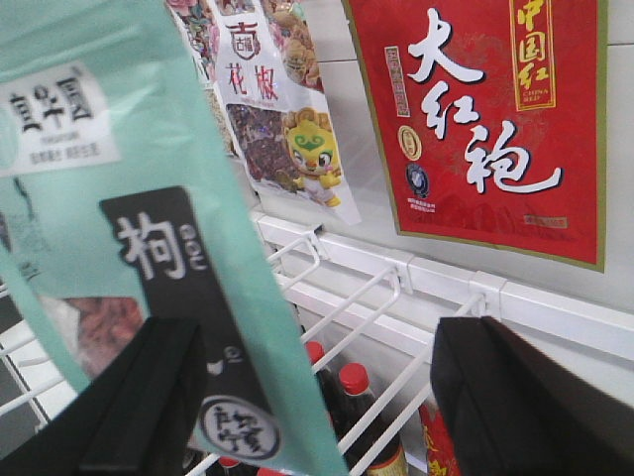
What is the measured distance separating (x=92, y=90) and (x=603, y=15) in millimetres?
230

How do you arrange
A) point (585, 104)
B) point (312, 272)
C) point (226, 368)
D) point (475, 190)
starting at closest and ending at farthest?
point (226, 368) → point (585, 104) → point (475, 190) → point (312, 272)

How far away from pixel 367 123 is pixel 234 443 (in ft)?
1.024

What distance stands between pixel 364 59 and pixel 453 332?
257 millimetres

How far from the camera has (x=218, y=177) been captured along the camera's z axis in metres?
0.120

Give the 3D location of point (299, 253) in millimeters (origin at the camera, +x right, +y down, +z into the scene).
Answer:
(-20, 40, 630)

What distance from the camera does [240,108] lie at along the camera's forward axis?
1.270 feet

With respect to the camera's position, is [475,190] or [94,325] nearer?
[94,325]

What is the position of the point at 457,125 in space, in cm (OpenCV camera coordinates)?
(8.9, -6.1, 30.6)

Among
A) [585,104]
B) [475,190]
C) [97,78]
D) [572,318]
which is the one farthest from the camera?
[572,318]

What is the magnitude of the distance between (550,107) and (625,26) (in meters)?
0.055

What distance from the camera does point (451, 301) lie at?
0.479m

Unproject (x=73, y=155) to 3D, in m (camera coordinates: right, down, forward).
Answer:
(-0.068, -0.019, 0.138)

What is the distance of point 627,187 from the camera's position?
308 millimetres

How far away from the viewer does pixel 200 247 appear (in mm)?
135

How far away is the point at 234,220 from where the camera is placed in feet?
0.413

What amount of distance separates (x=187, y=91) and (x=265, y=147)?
0.273m

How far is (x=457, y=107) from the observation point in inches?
11.77

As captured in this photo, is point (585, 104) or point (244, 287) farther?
point (585, 104)

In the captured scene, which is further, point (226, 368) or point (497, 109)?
point (497, 109)

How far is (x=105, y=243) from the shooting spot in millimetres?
150

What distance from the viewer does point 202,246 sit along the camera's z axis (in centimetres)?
13.5

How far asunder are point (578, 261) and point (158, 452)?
29.4 centimetres
